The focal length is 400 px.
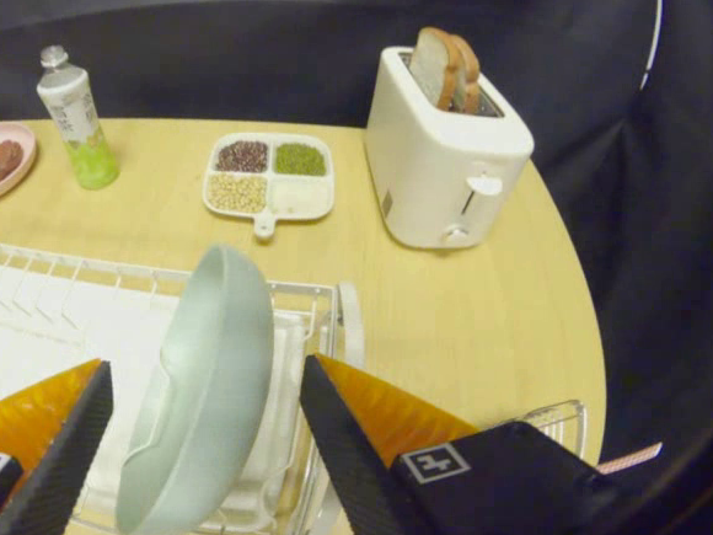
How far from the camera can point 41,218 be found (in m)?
0.338

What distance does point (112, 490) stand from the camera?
20.7 centimetres

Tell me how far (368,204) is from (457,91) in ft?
0.604

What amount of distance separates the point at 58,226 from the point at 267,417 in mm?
320

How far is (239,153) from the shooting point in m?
0.451

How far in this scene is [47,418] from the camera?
0.260 ft

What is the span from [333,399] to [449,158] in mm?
268

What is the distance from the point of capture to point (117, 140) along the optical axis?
449 millimetres

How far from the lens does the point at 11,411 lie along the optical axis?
0.075 m

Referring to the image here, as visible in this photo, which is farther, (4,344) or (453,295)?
(453,295)

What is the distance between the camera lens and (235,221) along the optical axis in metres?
0.401

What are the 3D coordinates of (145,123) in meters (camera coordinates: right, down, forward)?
(-0.302, -0.245, 0.488)

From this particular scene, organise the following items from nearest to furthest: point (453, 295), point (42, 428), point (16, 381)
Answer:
1. point (42, 428)
2. point (16, 381)
3. point (453, 295)

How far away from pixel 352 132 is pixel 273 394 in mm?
426

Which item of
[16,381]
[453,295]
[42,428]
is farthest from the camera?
[453,295]

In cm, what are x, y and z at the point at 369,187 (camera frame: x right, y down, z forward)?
(1.8, -10.9, 47.8)

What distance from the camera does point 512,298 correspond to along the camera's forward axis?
16.64 inches

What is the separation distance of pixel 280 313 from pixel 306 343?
40mm

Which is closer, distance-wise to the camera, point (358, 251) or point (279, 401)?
point (279, 401)

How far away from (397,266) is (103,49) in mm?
574

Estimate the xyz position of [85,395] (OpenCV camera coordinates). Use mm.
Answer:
(-80, 51, 99)

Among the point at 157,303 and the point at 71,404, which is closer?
the point at 71,404

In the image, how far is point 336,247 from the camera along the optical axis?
0.409m
